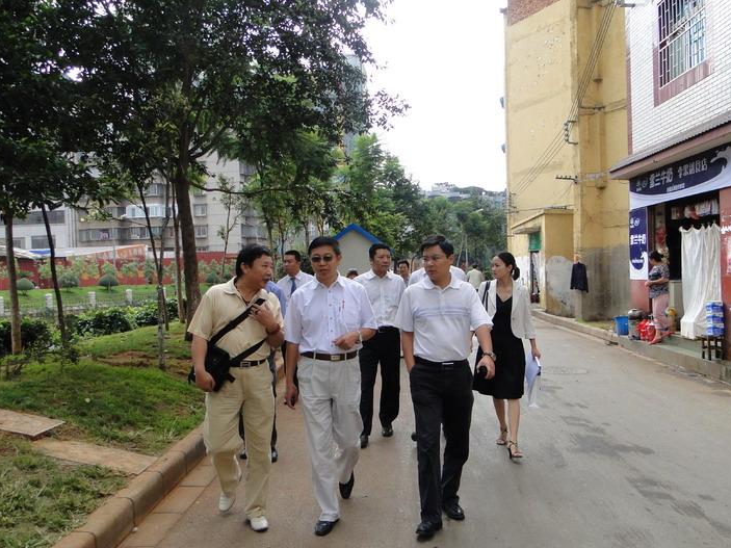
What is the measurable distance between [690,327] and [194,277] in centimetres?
889

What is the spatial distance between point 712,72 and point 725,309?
3.99 m

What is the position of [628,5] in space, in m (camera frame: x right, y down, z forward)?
(6.12, -6.24, 14.53)

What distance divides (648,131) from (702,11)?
112 inches

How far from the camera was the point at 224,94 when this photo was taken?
911cm

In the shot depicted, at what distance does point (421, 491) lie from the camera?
389 centimetres

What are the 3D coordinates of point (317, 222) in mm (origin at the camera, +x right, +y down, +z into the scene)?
(-1078, -1171, 13993)

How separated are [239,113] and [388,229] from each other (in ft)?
59.8

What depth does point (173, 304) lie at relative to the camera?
22.1 metres

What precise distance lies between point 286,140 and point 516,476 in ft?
22.5

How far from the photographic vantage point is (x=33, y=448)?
495 centimetres

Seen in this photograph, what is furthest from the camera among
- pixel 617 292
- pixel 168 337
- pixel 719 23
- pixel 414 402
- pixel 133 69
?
pixel 617 292

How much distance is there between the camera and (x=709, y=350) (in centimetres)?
981

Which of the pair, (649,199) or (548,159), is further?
(548,159)

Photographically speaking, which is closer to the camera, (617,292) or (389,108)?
(389,108)

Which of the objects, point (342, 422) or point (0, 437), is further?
point (0, 437)

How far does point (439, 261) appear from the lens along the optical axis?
4.05 metres

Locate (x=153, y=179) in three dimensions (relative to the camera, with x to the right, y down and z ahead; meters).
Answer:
(-3.39, -1.51, 9.92)

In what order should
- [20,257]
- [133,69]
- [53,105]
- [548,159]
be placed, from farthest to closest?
[20,257] > [548,159] > [133,69] > [53,105]

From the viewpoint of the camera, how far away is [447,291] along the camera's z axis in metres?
4.12

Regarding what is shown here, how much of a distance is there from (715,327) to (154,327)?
1312cm

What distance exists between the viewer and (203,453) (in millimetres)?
5868

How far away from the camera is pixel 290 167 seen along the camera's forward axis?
12090 millimetres
